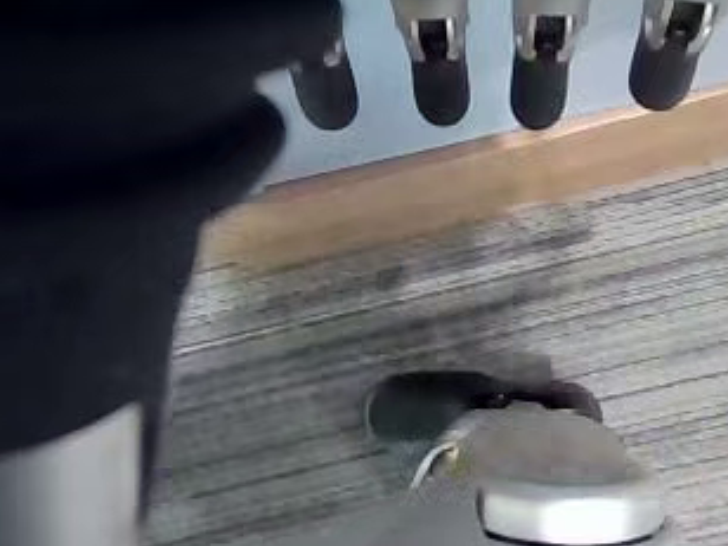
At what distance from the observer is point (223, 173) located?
71 mm

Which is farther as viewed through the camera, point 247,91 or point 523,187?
point 523,187

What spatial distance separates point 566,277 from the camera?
0.578 metres

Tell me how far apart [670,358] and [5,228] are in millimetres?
569

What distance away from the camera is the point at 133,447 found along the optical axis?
8.7 cm

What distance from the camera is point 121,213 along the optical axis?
0.213ft

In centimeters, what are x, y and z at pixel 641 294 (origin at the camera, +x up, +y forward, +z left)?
(-1.7, 56.8, -21.7)

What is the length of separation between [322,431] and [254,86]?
530 millimetres

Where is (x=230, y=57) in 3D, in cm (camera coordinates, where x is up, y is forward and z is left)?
(1.9, 6.6, 1.2)

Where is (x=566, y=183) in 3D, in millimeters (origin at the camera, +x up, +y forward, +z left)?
(67, 540, -151)

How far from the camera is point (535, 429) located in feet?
1.167

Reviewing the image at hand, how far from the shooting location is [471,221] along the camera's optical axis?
1.946 ft

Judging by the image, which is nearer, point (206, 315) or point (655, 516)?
point (655, 516)

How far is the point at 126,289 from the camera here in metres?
0.070

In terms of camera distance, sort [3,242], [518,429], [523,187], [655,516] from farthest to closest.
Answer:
[523,187] → [518,429] → [655,516] → [3,242]

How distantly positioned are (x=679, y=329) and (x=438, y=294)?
18.9cm

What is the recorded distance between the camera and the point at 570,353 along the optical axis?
1.882ft

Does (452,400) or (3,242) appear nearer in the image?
(3,242)

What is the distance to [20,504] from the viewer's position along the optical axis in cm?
7.3

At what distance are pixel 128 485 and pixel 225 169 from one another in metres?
0.040

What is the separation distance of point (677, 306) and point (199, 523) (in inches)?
15.77

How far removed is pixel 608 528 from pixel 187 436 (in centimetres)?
40.4

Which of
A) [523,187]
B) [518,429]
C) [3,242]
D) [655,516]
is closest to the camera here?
[3,242]
